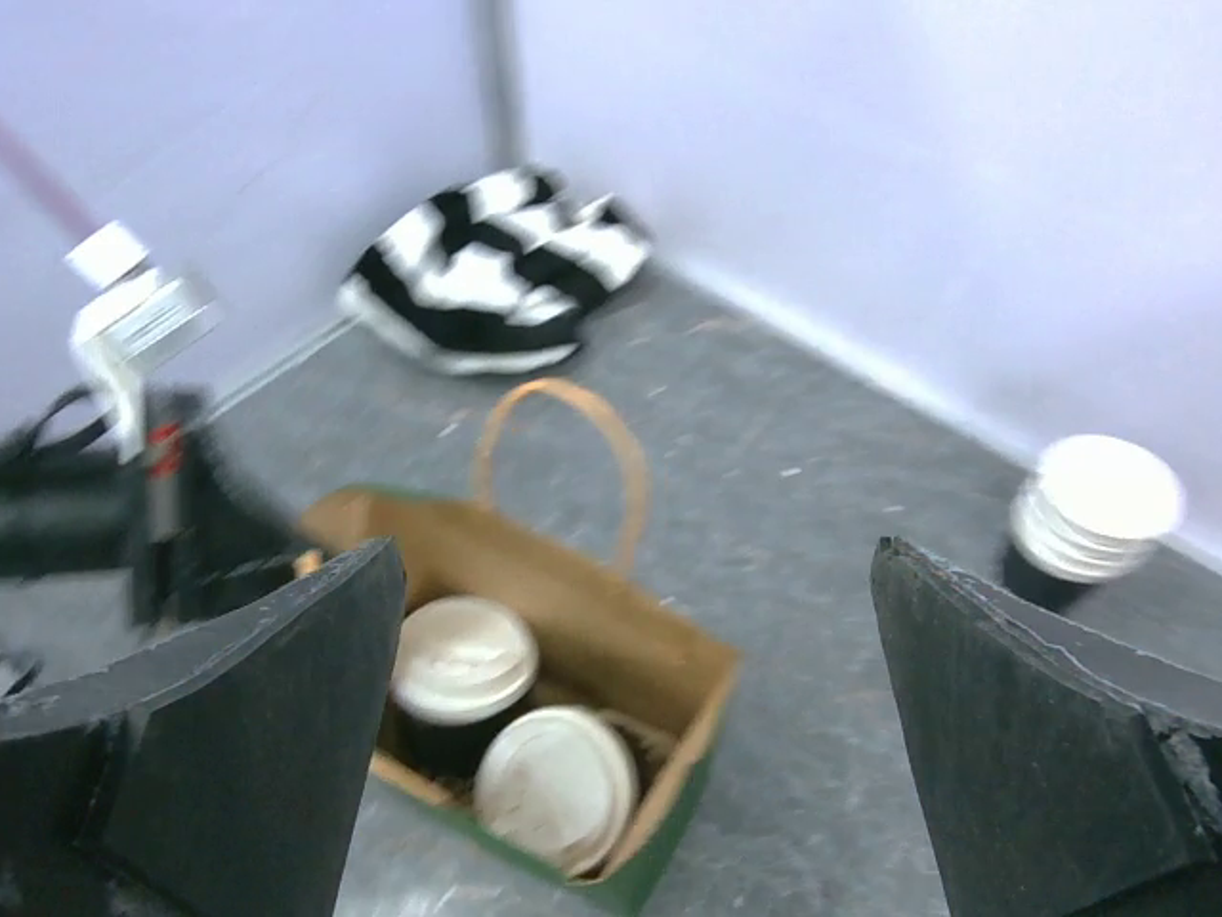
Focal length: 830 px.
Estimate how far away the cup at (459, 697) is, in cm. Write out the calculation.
True size ≈ 11.1 cm
Edge pixels: (446, 778), (477, 599)
Apparent size = √((477 − 446)² + (778 − 599)²) = 182 px
Depth = focal length × true size / apparent size = 830 × 11.1 / 182 = 50.6 cm
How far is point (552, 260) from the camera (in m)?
0.833
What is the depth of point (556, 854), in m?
0.434
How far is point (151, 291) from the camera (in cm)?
31.6
